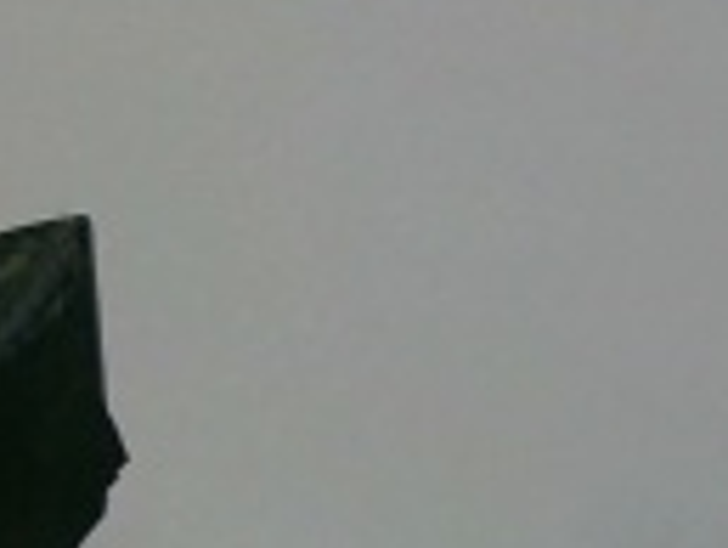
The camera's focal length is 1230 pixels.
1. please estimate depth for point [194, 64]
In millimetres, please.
291 mm.
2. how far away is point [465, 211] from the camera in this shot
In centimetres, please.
23.8 cm.
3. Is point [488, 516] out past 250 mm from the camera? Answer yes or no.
No.
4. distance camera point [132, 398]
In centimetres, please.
21.2 cm.
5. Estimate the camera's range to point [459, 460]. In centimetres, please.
19.3 cm.
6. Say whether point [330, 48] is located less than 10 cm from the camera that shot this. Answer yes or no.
No.
